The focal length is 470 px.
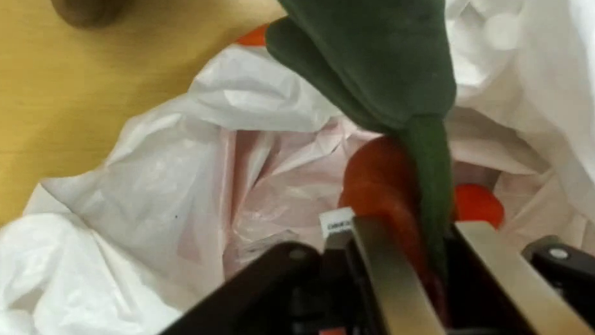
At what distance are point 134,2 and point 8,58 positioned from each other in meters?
0.079

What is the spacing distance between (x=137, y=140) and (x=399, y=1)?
0.185m

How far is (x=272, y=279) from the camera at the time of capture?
0.108 meters

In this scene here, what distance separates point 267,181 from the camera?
32.2 centimetres

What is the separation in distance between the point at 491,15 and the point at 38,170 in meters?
0.290

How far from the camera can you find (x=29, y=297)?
0.873ft

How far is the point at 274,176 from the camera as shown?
321 millimetres

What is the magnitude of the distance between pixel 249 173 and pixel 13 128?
5.64 inches

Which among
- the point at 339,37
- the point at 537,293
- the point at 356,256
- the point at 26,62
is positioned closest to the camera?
the point at 537,293

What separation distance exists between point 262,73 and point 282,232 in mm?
112

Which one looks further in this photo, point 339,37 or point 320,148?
point 320,148

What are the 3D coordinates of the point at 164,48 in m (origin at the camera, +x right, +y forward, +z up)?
(-0.082, 0.293, 0.074)

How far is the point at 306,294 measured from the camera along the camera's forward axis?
11.5cm

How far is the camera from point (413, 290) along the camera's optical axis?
0.097 m

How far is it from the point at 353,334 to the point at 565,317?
0.157ft

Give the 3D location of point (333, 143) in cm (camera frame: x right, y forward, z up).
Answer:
(2.4, 31.6, 1.6)

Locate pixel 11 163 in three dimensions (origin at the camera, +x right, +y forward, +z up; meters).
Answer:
(-0.173, 0.291, 0.002)

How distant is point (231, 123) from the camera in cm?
28.6

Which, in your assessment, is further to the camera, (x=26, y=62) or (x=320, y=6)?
(x=26, y=62)

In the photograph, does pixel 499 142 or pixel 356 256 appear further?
pixel 499 142

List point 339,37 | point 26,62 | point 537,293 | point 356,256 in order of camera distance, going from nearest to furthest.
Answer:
point 537,293
point 356,256
point 339,37
point 26,62

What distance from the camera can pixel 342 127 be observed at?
0.315 meters

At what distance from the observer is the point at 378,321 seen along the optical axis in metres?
0.089
